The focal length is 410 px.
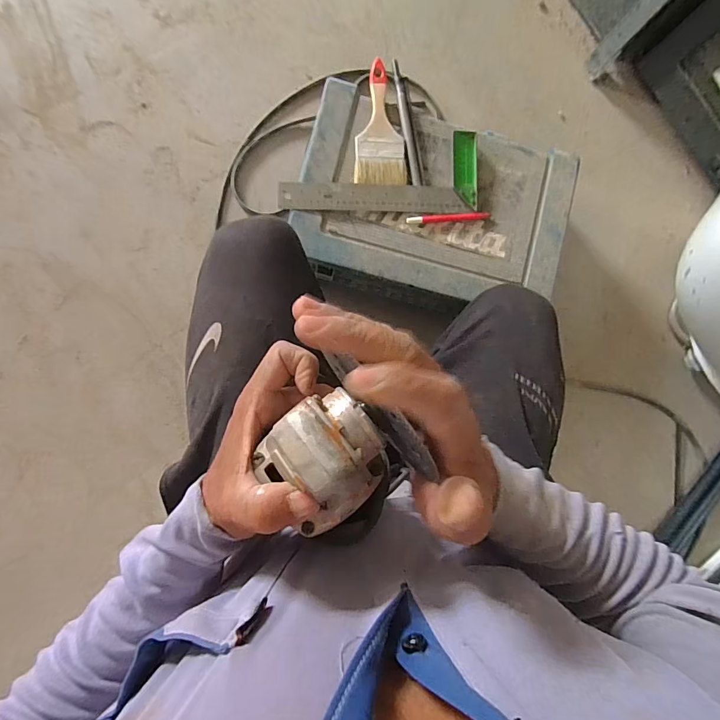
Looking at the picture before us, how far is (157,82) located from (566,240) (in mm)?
804

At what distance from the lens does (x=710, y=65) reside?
700 mm

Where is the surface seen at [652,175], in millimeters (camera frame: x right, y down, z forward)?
(555, -350, 783)

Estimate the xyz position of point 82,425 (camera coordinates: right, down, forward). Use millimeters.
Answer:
(-448, 106, 668)

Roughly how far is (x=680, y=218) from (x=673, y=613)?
2.583ft

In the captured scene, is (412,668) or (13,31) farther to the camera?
(13,31)

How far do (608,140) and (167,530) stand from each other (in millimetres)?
949

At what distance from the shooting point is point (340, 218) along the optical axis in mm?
627

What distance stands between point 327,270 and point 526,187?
0.343 m

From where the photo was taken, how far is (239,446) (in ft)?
0.819

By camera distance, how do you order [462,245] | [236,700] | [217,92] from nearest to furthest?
[236,700] → [462,245] → [217,92]

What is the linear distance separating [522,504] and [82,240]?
762mm

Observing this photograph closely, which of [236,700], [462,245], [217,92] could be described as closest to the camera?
[236,700]

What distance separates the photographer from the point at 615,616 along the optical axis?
0.299m

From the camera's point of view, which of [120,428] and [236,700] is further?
[120,428]

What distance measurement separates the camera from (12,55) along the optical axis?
2.302ft

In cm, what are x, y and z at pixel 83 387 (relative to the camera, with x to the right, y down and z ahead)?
(-44.9, 4.5, 67.0)

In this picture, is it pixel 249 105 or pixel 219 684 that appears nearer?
pixel 219 684

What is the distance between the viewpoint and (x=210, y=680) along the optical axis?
0.603ft

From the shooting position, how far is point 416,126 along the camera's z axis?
639 mm

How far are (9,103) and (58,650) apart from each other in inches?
33.66

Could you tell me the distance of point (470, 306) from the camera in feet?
1.962

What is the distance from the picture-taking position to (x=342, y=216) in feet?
2.058
